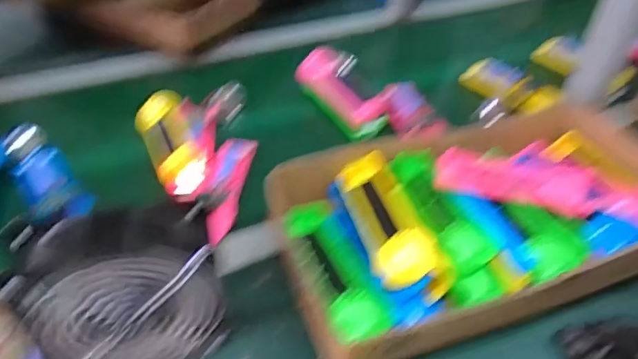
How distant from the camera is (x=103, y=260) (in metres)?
0.346

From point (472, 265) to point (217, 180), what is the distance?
0.309 meters

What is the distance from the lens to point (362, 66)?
1.219 meters

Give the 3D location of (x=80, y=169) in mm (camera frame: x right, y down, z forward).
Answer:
(-468, -20, 958)

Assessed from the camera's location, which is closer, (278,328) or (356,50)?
(278,328)

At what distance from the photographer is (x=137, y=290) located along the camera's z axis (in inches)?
14.38

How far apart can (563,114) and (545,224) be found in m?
0.208

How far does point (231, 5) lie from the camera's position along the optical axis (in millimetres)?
830

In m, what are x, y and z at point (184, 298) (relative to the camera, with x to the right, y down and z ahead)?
(-0.105, 0.093, 0.383)

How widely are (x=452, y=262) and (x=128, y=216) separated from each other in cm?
28.3

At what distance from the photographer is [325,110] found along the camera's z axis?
0.738 metres

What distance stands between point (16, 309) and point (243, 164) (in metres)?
0.324

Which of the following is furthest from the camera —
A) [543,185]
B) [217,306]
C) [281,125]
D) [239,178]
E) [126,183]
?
[126,183]

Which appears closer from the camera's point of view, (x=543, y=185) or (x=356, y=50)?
(x=543, y=185)

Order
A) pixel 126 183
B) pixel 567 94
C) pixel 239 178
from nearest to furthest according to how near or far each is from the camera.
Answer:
1. pixel 239 178
2. pixel 567 94
3. pixel 126 183

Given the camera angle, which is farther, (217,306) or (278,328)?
(278,328)

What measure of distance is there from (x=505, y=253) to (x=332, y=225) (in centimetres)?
16.9

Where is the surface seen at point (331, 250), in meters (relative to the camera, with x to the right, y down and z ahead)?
(0.013, 0.069, 0.480)

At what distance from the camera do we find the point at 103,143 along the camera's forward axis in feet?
3.204

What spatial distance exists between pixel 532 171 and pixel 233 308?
13.55 inches

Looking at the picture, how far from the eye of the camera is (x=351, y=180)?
21.26 inches

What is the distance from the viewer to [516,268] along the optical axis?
45.8cm

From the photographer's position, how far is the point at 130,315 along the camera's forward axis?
36.9 cm
